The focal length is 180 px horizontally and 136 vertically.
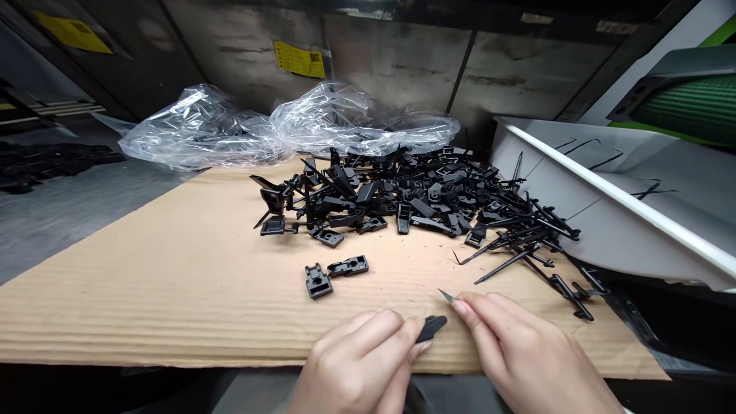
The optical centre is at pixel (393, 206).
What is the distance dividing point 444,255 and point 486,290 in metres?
0.058

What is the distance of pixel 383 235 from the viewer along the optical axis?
0.766ft

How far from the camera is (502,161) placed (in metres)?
0.390

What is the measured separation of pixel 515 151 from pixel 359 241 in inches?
14.22

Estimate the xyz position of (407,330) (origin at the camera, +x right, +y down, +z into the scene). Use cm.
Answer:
(1.0, 11.4, 12.7)

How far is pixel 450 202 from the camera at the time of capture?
0.254 meters

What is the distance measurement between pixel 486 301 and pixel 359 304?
0.109m

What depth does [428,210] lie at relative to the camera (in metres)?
0.243

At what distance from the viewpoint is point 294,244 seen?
0.699 feet

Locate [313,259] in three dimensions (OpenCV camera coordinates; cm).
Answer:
(-8.7, 7.7, 20.0)

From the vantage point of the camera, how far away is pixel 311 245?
214 millimetres

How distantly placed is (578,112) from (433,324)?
2.097 feet

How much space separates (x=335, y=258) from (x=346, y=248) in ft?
0.061

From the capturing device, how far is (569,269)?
0.218 metres

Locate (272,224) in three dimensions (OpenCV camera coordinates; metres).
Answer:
(-0.130, 0.026, 0.197)

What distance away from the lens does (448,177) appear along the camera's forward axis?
29.6 centimetres

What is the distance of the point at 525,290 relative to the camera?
191 millimetres
